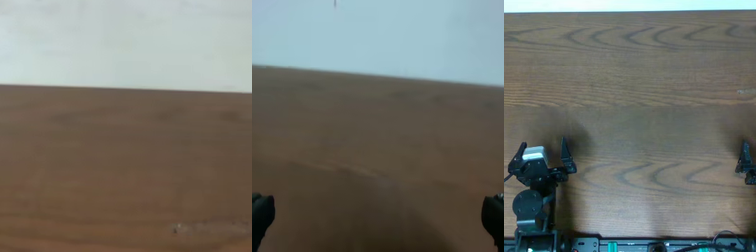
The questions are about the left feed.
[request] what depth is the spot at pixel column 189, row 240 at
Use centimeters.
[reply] 33.9 centimeters.
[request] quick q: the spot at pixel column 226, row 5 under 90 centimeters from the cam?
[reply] Yes.
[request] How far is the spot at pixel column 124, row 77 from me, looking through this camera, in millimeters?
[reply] 624 millimeters.
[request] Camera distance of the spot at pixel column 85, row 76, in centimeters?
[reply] 62.9 centimeters.
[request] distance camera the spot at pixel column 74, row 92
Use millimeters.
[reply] 619 millimeters.
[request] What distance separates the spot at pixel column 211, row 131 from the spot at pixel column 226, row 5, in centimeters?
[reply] 18.4 centimeters.
